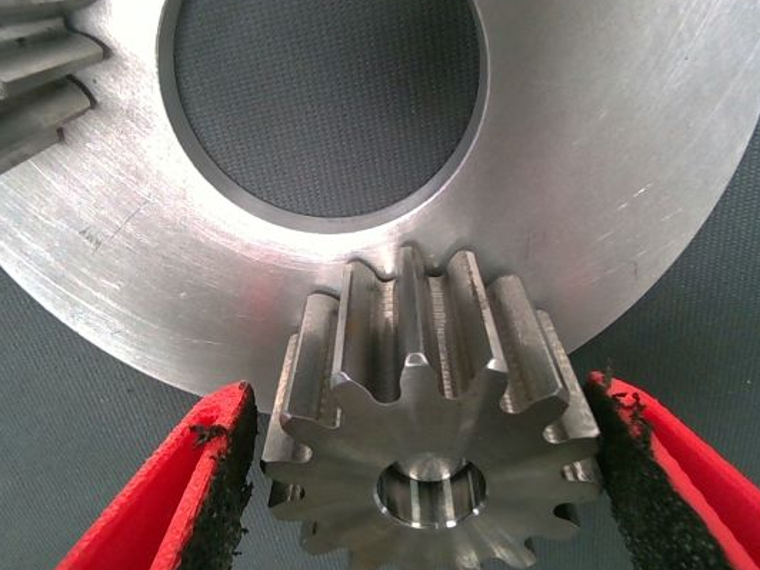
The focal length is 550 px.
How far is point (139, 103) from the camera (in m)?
0.086
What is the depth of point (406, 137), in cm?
9.4
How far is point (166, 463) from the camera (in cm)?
7.4
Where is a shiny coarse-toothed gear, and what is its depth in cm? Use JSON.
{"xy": [432, 433], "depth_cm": 7.6}
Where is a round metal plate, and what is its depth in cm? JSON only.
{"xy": [629, 57], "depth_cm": 8.3}
